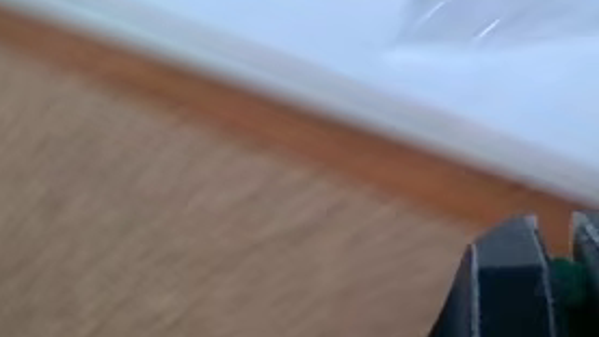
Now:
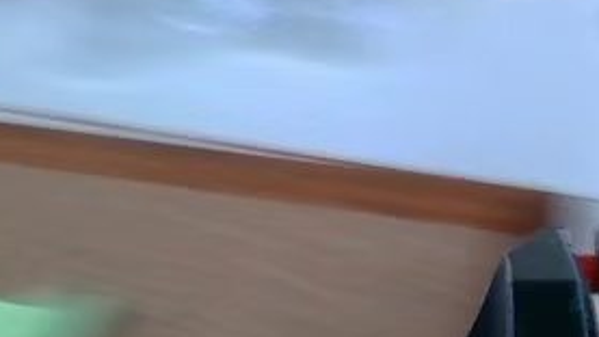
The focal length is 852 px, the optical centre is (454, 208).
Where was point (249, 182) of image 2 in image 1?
out of view
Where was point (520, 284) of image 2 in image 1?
on the gripper
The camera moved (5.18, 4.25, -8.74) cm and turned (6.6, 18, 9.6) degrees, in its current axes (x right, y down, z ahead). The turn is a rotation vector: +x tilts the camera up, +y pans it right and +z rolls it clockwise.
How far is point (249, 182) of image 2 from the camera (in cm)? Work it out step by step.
Match in image 1: out of view, so can't triangulate
Depth by eye ≈ 26.6 cm
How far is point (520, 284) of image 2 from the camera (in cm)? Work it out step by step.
Match in image 1: it moves with the camera, so can't triangulate
Depth by eye ≈ 7.8 cm
